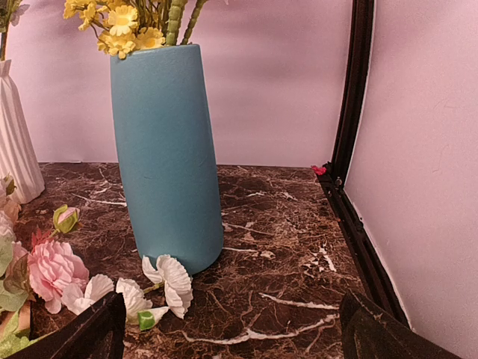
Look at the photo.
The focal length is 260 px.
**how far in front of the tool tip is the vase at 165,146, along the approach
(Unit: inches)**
4.4

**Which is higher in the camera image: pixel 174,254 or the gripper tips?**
pixel 174,254

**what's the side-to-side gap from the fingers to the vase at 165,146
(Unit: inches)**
left by 1.9

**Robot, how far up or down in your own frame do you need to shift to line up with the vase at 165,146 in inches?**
up by 1.2

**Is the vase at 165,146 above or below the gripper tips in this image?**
above

